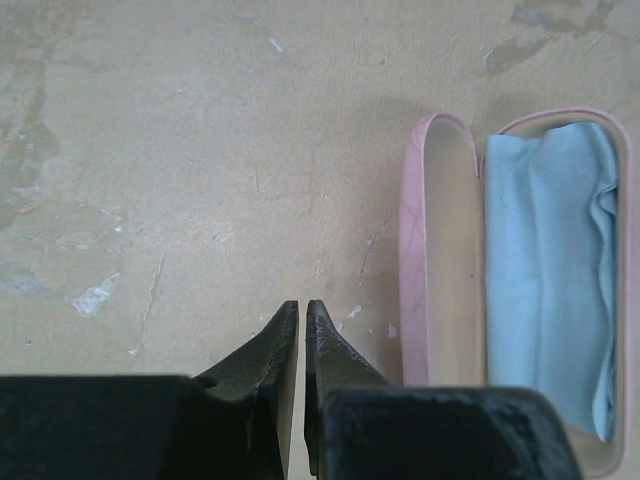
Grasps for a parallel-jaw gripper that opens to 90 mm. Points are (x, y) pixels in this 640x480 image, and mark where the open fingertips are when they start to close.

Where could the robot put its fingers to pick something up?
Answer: [[366, 239], [435, 241]]

